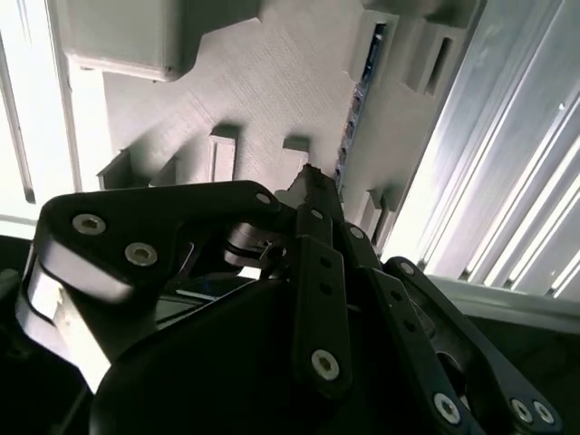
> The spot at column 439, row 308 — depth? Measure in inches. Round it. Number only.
4
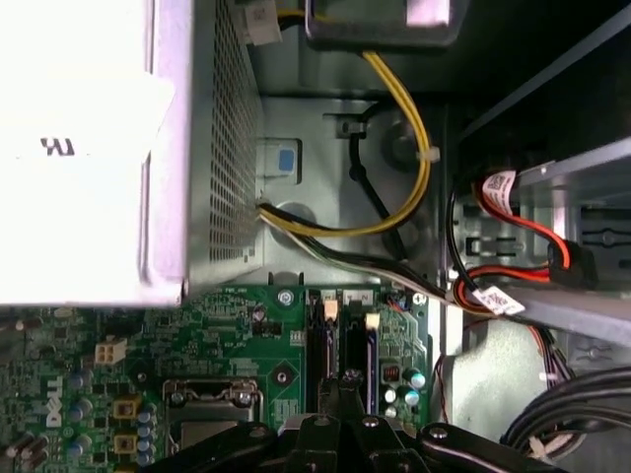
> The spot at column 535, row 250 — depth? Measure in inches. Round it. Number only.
9
